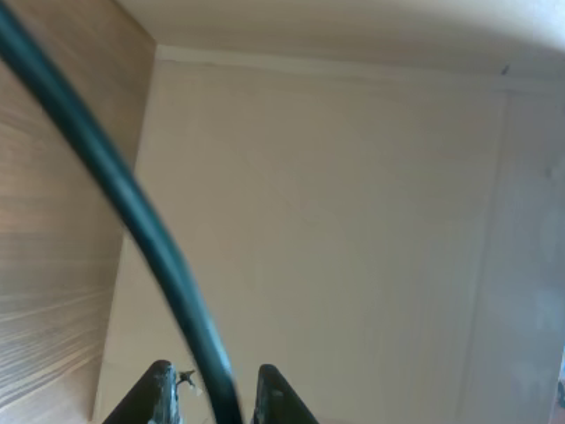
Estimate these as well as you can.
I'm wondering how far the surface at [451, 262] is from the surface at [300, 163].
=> Looks like 12.0 inches.
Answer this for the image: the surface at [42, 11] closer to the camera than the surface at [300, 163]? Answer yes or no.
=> yes
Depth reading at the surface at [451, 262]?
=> Close to 31.3 inches.
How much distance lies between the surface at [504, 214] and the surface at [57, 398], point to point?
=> 32.0 inches
